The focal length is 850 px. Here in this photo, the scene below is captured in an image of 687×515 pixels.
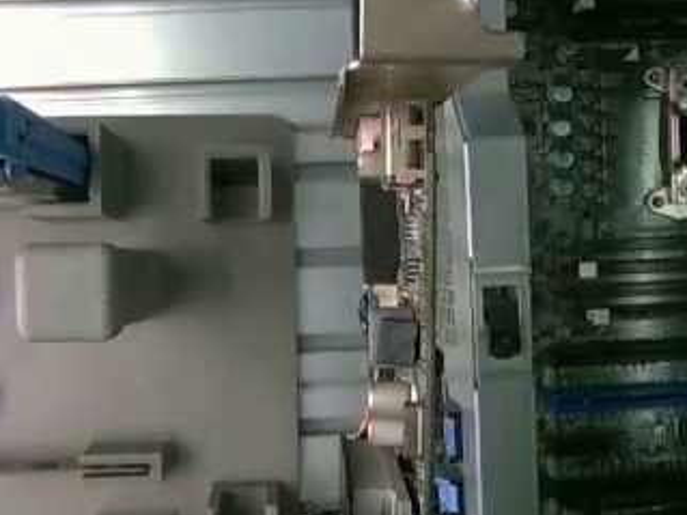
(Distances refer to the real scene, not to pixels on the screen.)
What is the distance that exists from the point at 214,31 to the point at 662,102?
8.12 inches

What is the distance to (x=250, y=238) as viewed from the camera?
0.391m

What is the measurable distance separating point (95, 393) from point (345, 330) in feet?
0.389

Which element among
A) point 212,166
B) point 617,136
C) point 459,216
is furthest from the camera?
point 617,136

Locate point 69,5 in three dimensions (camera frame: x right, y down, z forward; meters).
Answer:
(-0.126, -0.116, 0.394)

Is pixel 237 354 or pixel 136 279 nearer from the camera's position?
pixel 136 279

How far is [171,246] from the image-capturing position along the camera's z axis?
389mm

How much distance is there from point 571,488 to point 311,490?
0.121 metres

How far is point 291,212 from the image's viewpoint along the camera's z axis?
394 mm

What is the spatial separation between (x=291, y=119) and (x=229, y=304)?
0.297ft

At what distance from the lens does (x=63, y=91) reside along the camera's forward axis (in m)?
0.394

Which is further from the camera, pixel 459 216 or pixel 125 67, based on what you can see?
pixel 125 67

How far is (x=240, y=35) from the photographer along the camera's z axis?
396mm

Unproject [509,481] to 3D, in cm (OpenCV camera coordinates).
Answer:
(4.6, 6.2, 23.1)

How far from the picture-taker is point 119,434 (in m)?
0.386

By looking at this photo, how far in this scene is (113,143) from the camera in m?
0.368

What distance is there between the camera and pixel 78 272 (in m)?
0.248
